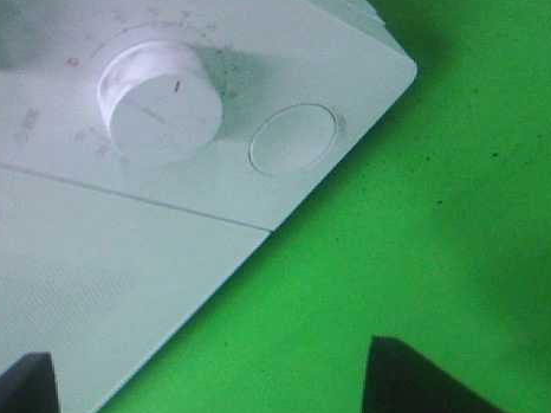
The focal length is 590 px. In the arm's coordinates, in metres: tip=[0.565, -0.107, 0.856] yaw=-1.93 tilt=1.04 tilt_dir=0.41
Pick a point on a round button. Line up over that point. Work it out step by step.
Round button: pixel (293, 139)
Where the gripper would land: (466, 402)
Error right in the picture ≈ -0.034 m
Error up in the picture ≈ 0.096 m
Picture right, in the arm's axes = (cos(yaw), sin(yaw)) = (cos(-1.93), sin(-1.93)) = (-0.352, -0.936)
Picture up, in the arm's axes = (-sin(yaw), cos(yaw)) = (0.936, -0.352)
Move = error right × picture right + error up × picture up = -0.034 × (-0.352, -0.936) + 0.096 × (0.936, -0.352) = (0.102, -0.002) m
Goal = tip + move = (0.565, -0.107) + (0.102, -0.002) = (0.667, -0.109) m
Distance to move = √(0.102² + (-0.002)²) = 0.102 m
Lined up before moving (within 0.02 m)? 0.102 ≥ 0.02, so no
